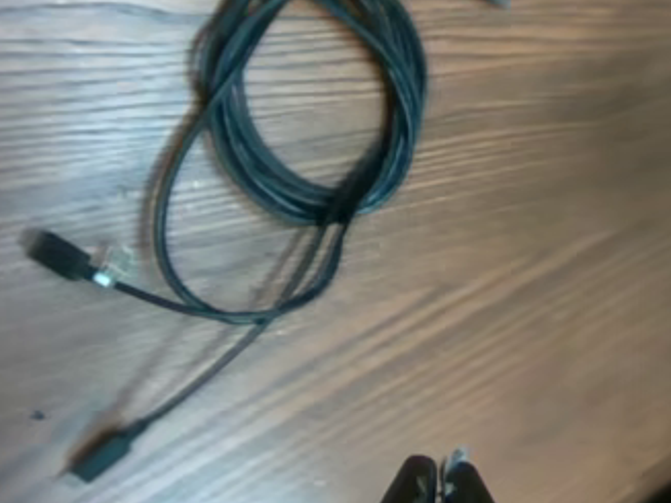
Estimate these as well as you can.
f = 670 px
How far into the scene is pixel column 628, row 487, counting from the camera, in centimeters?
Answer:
45 cm
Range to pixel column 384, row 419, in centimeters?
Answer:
36 cm
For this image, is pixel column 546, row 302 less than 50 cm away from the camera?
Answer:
Yes
